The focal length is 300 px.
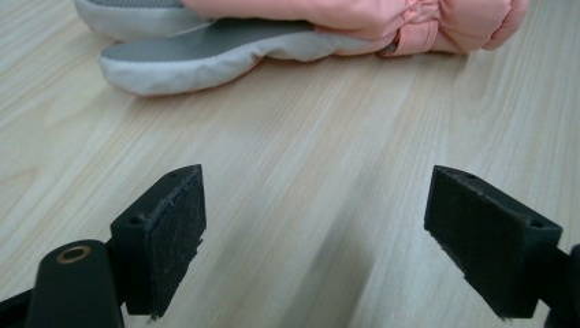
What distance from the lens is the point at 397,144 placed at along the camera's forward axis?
0.492 ft

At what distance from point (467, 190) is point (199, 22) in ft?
0.445

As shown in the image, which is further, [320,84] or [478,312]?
[320,84]

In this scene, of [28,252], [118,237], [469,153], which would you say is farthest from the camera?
[469,153]

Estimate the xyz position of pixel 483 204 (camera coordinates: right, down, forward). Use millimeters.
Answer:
(46, 10, 71)

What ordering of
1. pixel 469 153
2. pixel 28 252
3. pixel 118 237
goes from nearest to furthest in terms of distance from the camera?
pixel 118 237 < pixel 28 252 < pixel 469 153

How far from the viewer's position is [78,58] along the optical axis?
15.5 cm

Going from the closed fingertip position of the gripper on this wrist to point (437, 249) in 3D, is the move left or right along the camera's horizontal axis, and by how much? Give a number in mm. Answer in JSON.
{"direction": "right", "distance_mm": 55}

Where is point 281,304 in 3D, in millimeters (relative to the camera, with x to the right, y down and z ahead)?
(-4, 55, 115)

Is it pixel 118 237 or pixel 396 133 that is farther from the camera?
pixel 396 133

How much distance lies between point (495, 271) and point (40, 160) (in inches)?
6.78

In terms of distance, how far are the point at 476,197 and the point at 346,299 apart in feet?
0.224

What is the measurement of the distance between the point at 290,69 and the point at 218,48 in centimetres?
4.3

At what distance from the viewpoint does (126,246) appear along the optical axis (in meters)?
0.061

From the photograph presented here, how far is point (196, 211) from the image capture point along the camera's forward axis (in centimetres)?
8.4

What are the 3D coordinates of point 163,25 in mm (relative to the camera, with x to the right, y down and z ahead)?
(-61, -67, 143)

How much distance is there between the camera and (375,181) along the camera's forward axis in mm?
140

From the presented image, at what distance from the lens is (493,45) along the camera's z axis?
15.6 centimetres

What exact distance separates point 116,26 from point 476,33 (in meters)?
0.178

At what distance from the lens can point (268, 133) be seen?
146 millimetres

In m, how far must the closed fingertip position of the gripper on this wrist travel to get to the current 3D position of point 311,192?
0.023

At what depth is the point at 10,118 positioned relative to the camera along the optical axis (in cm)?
13.8

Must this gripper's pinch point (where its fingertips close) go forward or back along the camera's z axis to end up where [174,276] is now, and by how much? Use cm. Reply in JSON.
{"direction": "back", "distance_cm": 4.2}

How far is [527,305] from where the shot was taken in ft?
0.212

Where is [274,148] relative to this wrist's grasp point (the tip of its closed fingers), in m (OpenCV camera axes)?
(-0.017, -0.015, 0.030)

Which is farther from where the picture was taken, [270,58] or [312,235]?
[270,58]

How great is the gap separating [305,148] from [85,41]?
0.439ft
